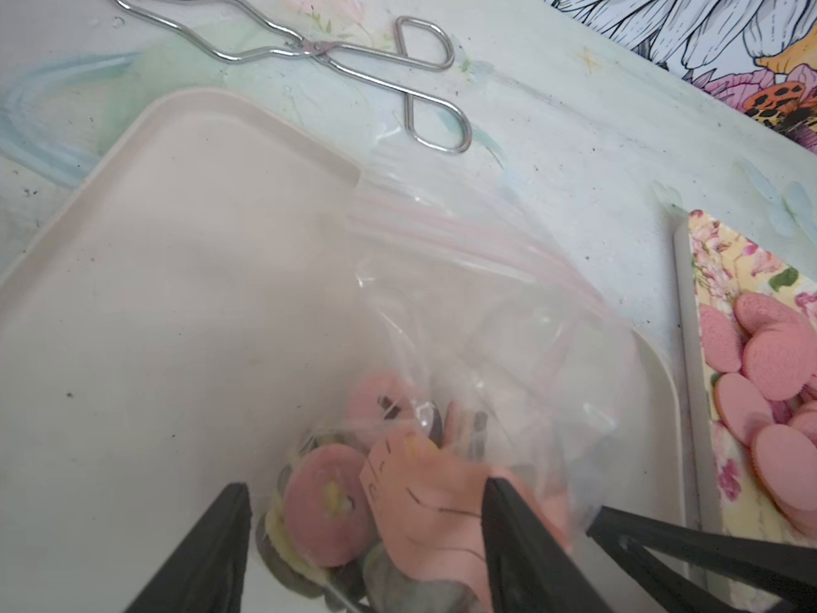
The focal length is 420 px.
What distance is the flowered tray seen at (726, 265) from the robot's fingertips? Answer in a sentence.
Answer: Distance is 36.6 cm.
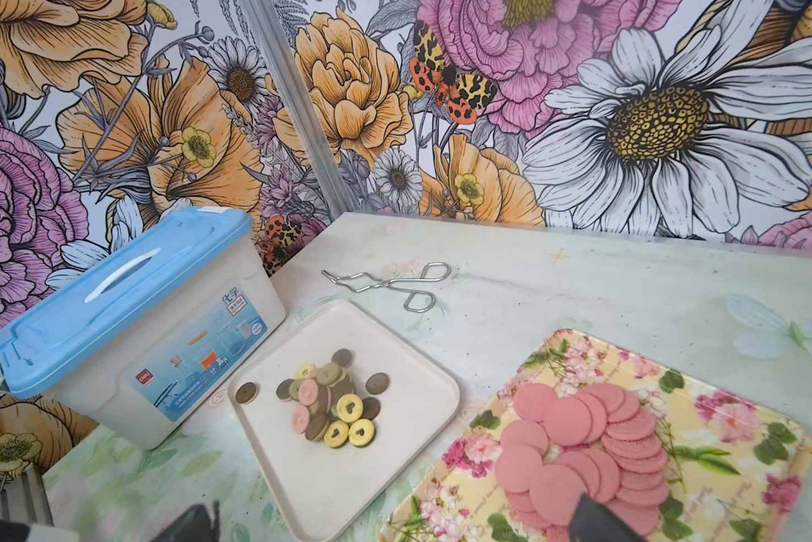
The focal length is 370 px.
What distance is the tray seen at (326, 483) from the robot's fingertips? Answer in a sentence.
Answer: Distance is 33.1 cm.
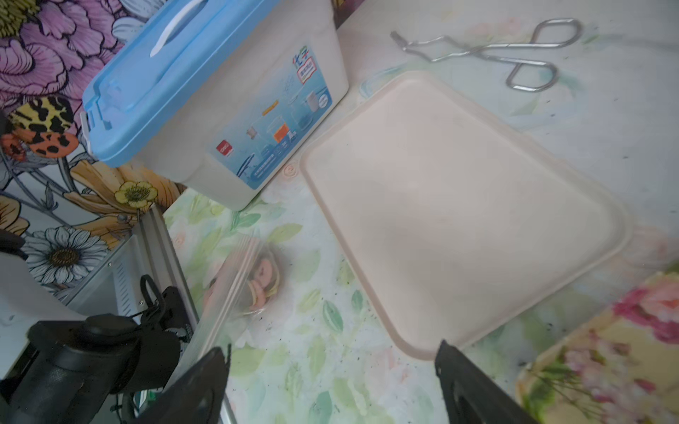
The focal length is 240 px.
What distance is the ziploc bag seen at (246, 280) from the robot's fingertips? Answer in a sentence.
Answer: Distance is 18.9 cm.
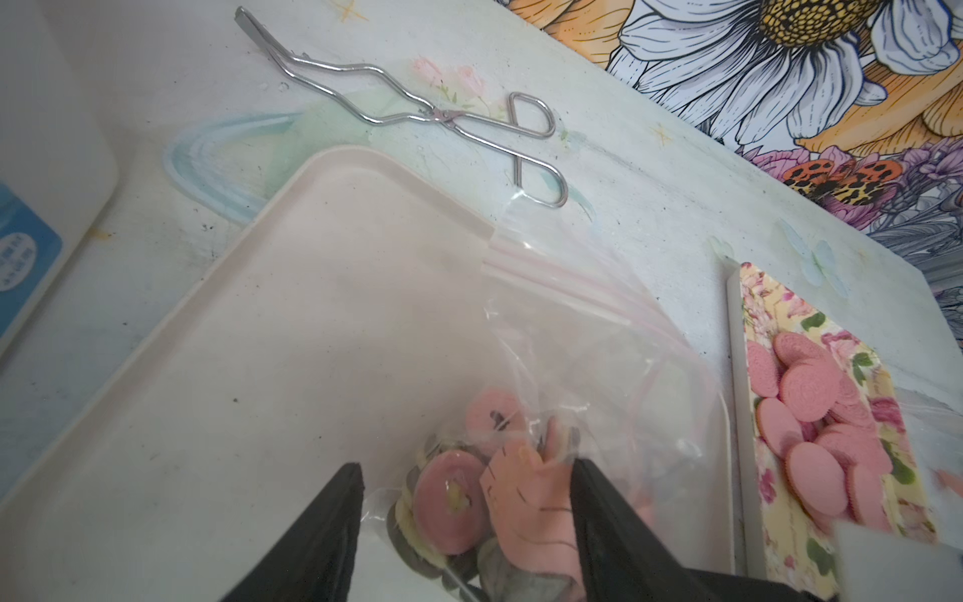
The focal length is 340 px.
What distance is the flowered tray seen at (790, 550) from the robot's fingertips? Answer in a sentence.
Answer: Distance is 27.3 cm.
